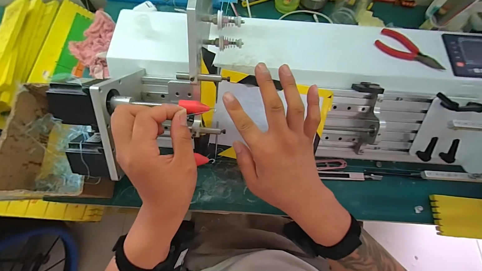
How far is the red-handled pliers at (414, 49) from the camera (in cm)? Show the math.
Edge pixels: (379, 40), (439, 70)
Physical span parallel to the image plane ≈ 12.1 cm
Span in the image = √((439 - 379)² + (70 - 40)²) = 67 px
Focal length ≈ 220 px
Distance = focal length × physical span / span in the image = 220 × 12.1 / 67 = 39.7 cm
